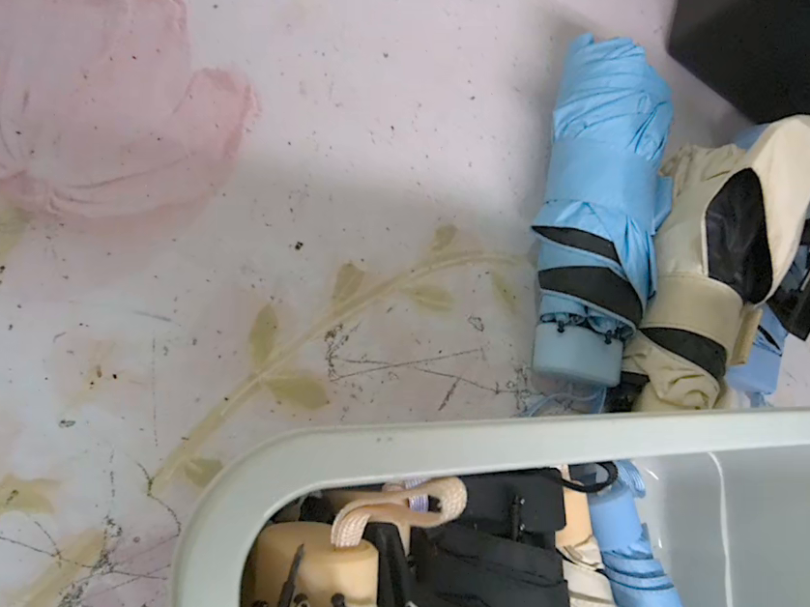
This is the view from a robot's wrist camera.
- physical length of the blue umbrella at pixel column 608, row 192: 168 millimeters.
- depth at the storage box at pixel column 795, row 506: 315 millimeters.
